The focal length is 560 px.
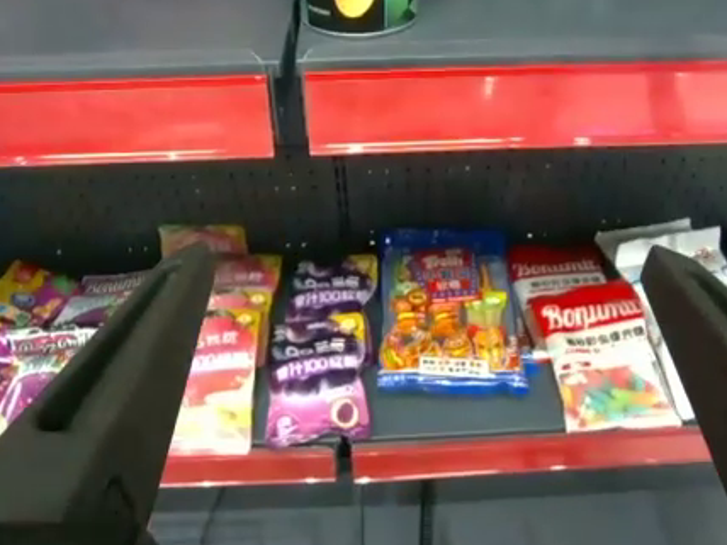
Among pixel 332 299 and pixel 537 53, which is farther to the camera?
pixel 332 299

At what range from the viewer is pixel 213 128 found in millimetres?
281

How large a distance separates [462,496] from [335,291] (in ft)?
1.48

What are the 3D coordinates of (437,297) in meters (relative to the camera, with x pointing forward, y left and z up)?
(0.655, -0.090, -0.032)

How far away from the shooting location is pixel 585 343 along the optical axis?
1.986 feet

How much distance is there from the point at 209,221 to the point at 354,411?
321 millimetres

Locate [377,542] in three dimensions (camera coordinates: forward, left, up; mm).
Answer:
(855, -25, -426)

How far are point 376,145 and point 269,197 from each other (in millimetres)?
443

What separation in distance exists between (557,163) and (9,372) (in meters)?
0.70

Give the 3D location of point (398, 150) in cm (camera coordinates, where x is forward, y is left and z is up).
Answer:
(28.1, -1.9, 6.2)

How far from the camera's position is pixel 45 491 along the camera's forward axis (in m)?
0.07

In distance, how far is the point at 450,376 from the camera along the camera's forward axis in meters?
0.59

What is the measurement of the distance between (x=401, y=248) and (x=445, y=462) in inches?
10.55

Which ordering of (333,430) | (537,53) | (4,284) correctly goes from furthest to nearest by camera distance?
(4,284) > (333,430) > (537,53)

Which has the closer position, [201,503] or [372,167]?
[372,167]

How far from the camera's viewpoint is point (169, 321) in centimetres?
10.2

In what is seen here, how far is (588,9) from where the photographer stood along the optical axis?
0.30 metres

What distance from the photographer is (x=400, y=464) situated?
0.58 meters

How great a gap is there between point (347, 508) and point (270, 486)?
0.13 m

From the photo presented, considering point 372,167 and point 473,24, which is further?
point 372,167

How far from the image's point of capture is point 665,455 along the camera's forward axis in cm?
58.6

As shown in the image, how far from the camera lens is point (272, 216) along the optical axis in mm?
725

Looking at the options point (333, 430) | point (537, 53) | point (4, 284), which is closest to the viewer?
point (537, 53)
